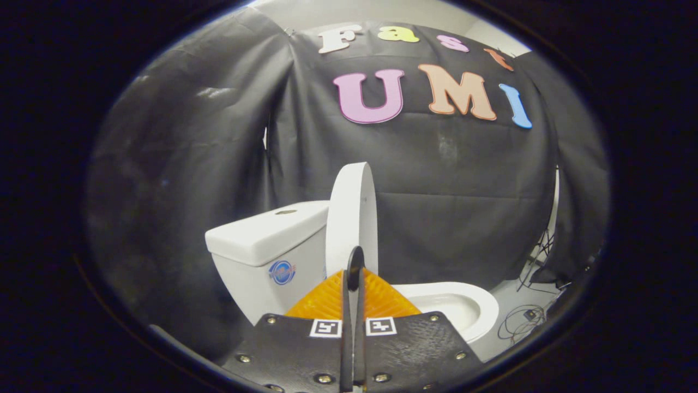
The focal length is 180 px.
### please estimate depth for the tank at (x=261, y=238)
6.8 inches, roughly.

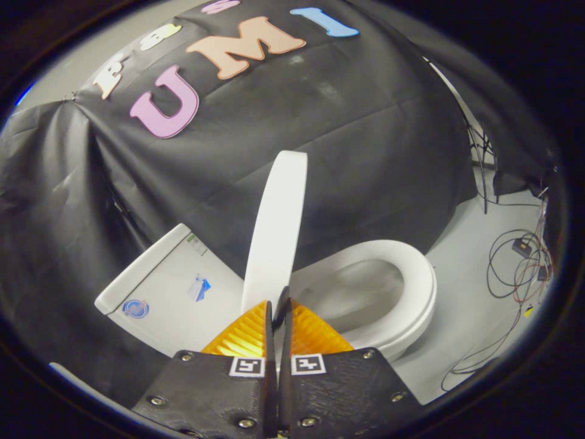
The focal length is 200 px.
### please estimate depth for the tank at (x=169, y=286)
13.2 inches, roughly.

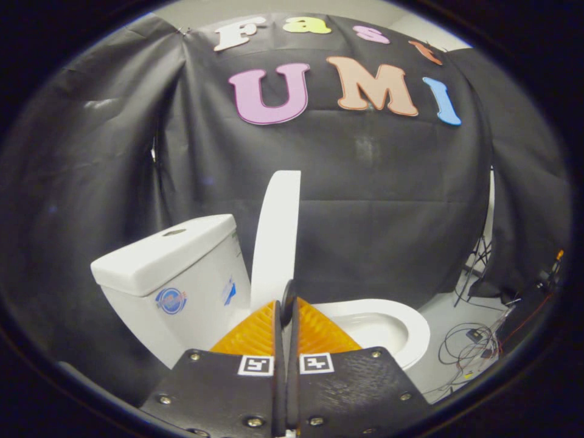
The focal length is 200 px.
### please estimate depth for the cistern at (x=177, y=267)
8.4 inches, roughly.

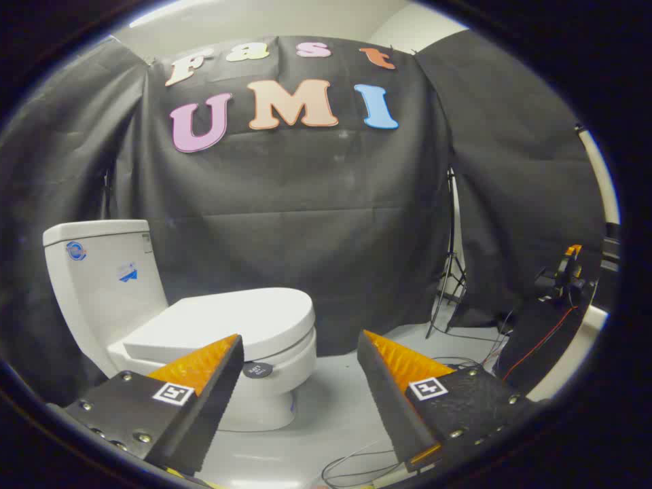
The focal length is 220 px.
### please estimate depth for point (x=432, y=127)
32.4 inches, roughly.

